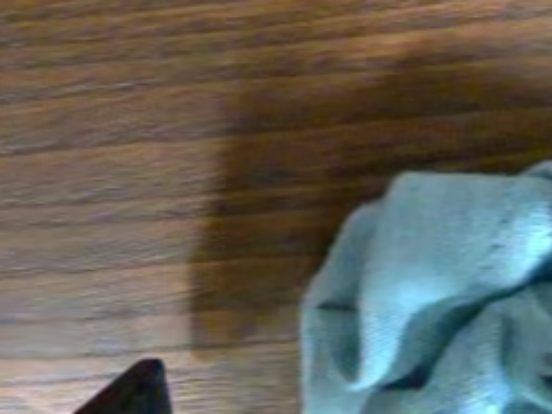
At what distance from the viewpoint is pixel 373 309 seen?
0.293 feet

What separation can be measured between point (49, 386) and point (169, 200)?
3.6cm

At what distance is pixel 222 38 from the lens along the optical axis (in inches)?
3.70

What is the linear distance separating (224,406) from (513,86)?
0.210 ft

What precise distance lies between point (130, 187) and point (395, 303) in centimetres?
4.0

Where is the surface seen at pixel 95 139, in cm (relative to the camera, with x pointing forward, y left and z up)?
(10.1, 2.4, 0.9)

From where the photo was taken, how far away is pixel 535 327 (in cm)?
8.5

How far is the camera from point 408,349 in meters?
0.090

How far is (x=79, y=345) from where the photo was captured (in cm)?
11.2

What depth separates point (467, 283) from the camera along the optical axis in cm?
8.6

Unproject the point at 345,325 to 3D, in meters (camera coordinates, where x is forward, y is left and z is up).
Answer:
(0.097, -0.009, -0.016)

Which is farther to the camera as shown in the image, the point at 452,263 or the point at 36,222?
the point at 36,222

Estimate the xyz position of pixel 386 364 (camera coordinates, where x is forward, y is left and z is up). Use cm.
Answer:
(9.1, -1.4, -2.0)

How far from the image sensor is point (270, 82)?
3.74 inches

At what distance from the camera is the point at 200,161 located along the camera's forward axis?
3.93 inches

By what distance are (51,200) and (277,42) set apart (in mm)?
39

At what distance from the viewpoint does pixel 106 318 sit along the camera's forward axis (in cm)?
11.0

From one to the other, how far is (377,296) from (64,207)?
0.046 metres
